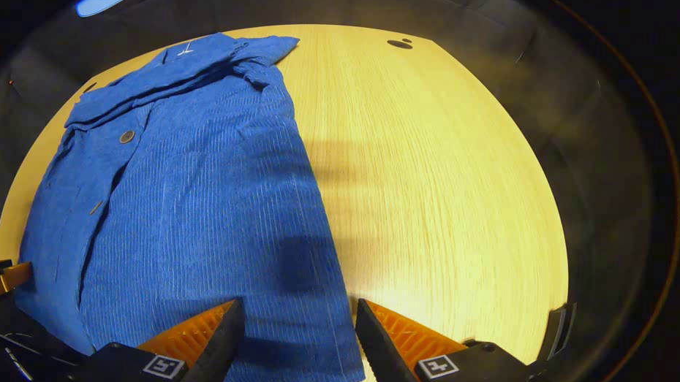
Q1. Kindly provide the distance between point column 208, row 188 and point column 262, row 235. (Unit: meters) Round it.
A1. ~0.07 m

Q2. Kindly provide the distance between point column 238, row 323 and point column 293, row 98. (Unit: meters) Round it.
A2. ~0.25 m

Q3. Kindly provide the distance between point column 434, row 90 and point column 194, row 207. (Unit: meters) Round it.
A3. ~0.35 m

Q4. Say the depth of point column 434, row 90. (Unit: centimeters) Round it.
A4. ~30 cm

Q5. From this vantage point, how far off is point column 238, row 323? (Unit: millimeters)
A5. ~106 mm

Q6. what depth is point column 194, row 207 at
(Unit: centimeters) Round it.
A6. ~16 cm

